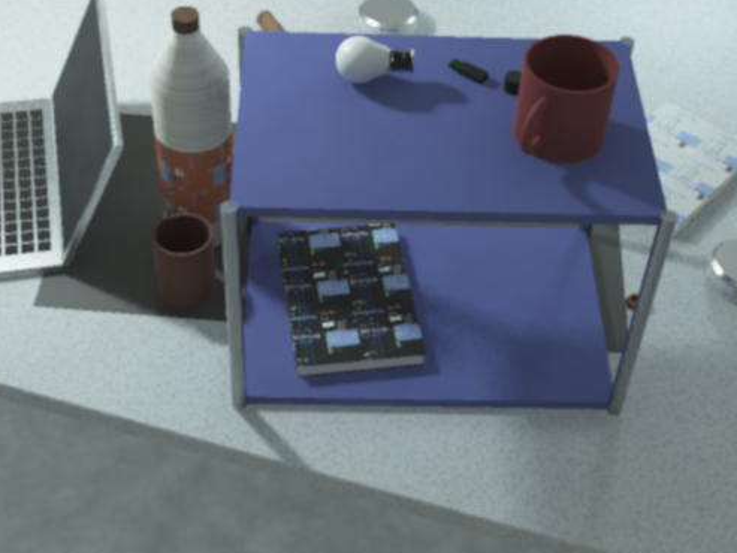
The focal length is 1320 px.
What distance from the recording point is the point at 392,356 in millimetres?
1453

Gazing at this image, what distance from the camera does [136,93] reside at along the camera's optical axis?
1794mm

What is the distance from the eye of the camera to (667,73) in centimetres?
187.0

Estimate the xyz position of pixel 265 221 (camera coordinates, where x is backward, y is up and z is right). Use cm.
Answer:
(-161.6, 6.7, -12.6)

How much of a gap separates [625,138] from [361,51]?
0.277 metres

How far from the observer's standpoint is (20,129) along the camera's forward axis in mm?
1716

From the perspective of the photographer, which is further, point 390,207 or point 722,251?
point 722,251

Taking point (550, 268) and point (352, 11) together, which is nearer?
point (550, 268)

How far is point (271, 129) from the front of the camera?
4.267 ft

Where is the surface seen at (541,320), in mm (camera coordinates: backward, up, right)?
(-1523, -51, 200)

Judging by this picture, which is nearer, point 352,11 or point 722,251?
point 722,251

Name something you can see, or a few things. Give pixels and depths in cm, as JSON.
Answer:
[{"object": "mug", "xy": [189, 269], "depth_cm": 148.8}, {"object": "laptop", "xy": [2, 175], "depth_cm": 165.3}]

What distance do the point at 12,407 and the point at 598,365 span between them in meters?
1.285

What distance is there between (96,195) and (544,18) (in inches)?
30.92

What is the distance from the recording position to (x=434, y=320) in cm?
151.7

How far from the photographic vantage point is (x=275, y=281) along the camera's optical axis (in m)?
1.549

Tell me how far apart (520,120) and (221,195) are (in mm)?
422

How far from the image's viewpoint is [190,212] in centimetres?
155.3
